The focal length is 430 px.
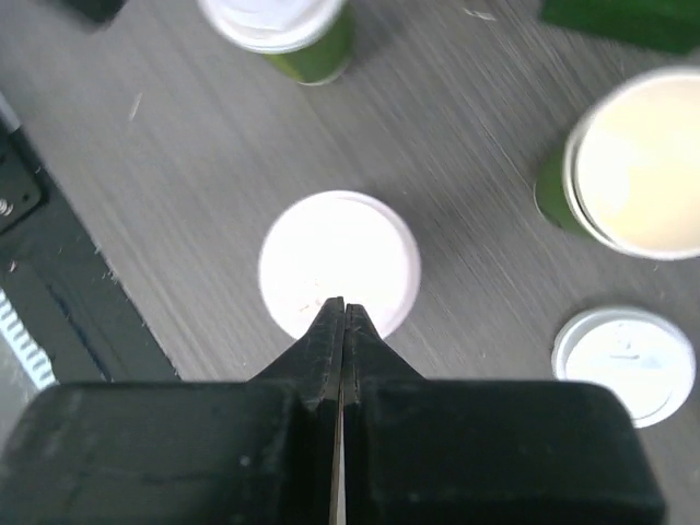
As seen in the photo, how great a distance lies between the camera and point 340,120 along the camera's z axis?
1.136 feet

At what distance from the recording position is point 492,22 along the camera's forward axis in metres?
0.328

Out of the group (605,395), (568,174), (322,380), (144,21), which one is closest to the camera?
(605,395)

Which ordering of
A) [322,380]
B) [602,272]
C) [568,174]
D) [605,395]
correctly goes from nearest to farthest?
[605,395]
[322,380]
[568,174]
[602,272]

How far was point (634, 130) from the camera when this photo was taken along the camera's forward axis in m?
0.207

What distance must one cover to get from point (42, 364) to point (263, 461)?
0.459 meters

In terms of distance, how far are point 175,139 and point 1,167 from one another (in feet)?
0.537

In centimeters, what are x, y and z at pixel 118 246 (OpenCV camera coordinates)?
(-20.6, -1.4, 37.6)

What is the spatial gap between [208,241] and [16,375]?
0.227 meters

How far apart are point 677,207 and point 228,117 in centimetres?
31.7

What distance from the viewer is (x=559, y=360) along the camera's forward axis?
0.320m

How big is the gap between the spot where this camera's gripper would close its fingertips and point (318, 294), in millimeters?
89

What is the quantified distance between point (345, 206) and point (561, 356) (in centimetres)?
20.8

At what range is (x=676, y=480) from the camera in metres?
0.333

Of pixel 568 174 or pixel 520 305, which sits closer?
pixel 568 174

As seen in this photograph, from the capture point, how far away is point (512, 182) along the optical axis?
0.334 m

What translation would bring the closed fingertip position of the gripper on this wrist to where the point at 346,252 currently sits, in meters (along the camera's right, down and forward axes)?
(0.000, -0.023, 0.083)

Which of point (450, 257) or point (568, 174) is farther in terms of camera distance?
point (450, 257)

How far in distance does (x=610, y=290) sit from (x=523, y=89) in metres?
0.170

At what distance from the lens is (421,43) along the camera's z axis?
33.5 centimetres

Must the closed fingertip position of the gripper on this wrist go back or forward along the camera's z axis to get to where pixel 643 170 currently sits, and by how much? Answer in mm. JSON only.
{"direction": "forward", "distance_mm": 59}

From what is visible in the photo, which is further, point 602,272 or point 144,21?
point 144,21

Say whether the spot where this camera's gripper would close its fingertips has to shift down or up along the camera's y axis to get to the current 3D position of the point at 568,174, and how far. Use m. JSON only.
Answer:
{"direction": "up", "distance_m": 0.064}

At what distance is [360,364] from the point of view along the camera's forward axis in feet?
0.291

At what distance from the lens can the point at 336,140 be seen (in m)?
0.348

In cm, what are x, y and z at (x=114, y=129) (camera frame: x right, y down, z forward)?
(-20.7, -11.5, 37.0)

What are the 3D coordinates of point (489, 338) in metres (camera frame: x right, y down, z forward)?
(0.111, 0.061, 0.344)
